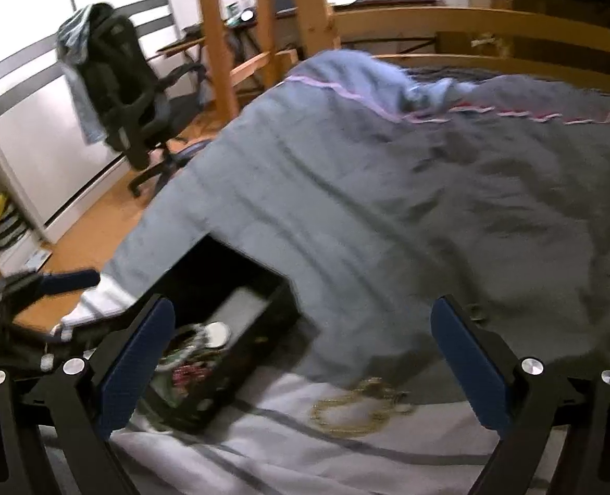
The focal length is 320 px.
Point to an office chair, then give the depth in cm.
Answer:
[122, 89], 119.4 cm

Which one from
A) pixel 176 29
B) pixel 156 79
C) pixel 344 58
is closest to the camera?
pixel 344 58

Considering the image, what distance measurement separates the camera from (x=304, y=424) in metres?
0.243

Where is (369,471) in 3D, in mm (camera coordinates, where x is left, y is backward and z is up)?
(-48, -200, -174)

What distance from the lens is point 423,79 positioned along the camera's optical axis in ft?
2.306

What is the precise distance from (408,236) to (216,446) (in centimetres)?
28.5

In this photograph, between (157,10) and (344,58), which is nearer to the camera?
(344,58)

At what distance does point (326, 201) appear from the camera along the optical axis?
0.413 metres

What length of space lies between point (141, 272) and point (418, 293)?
0.322 meters

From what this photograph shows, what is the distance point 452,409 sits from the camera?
0.228m

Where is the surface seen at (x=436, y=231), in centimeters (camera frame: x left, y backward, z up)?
(-14.4, -33.3, 1.5)

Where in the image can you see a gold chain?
(357,409)

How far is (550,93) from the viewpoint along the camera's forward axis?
1.503 feet

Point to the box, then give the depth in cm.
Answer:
[247, 307], 34.9 cm

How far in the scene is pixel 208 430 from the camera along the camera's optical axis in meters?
0.254

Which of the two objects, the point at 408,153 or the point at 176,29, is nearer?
the point at 408,153

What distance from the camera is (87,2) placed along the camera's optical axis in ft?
4.304

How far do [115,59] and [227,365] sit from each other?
1.404 metres

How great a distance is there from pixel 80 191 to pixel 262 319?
83.21 inches

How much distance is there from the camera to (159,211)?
0.433 m
